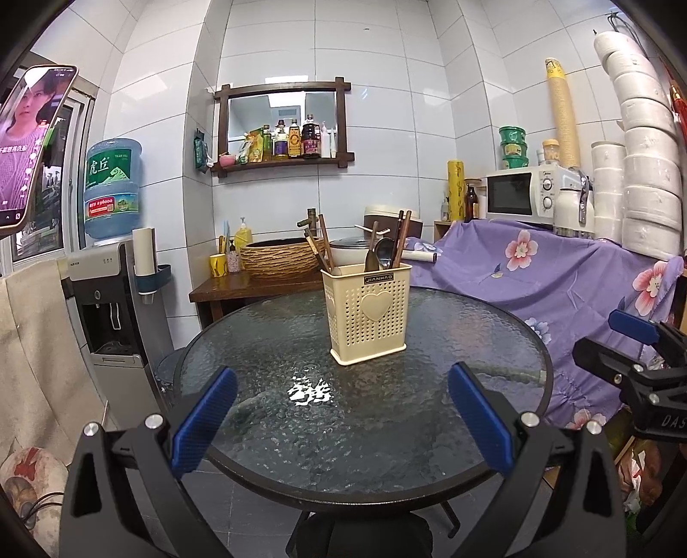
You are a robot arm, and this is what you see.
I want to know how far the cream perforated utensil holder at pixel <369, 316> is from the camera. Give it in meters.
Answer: About 0.43 m from the camera.
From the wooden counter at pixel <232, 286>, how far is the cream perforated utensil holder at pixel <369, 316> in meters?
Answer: Straight line: 0.78 m.
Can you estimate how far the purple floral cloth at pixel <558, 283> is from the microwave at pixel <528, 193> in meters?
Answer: I'd say 0.46 m.
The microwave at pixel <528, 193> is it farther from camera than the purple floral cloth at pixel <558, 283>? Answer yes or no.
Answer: Yes.
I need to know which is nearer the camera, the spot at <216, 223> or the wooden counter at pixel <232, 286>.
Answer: Pretty sure it's the wooden counter at pixel <232, 286>.
